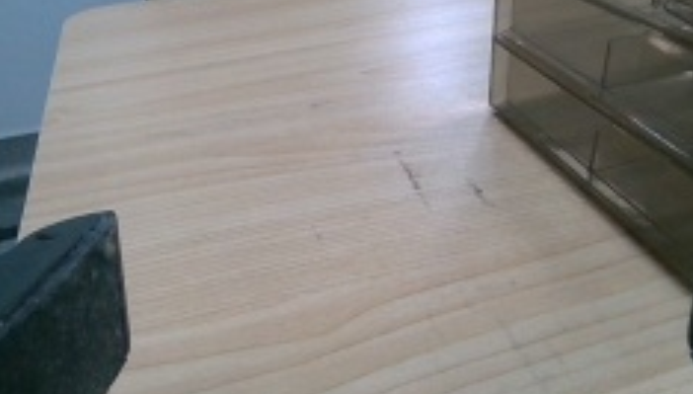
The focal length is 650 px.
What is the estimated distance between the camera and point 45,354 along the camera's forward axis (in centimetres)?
7.1

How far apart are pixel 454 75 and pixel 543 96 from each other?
0.269 ft

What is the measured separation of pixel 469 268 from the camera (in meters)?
0.208

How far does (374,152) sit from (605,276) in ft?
0.347

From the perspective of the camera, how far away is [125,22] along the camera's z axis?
0.414 m

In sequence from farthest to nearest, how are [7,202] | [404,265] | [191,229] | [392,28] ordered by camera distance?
[7,202] → [392,28] → [191,229] → [404,265]

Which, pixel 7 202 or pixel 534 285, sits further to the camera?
pixel 7 202

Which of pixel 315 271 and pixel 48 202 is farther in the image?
pixel 48 202

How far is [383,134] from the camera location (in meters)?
0.280

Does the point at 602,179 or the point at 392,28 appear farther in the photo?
the point at 392,28

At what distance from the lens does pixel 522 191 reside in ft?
0.789

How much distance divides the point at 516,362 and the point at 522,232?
0.058 meters

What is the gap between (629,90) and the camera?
0.200 m

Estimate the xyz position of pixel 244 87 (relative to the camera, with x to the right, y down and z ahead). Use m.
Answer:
(-0.052, -0.056, 0.326)

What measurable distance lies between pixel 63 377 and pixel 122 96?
273mm

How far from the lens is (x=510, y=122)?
0.275 meters

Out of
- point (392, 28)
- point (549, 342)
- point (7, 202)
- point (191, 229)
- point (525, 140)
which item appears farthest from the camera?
point (7, 202)

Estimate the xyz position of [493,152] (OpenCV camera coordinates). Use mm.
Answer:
(60, -18, 263)

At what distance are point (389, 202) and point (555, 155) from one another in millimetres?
67

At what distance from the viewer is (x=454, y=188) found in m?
0.244

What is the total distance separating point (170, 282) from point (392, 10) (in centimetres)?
25.8

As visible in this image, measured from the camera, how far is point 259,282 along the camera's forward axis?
20.7 cm

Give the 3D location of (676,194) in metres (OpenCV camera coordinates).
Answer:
(0.097, -0.001, 0.189)
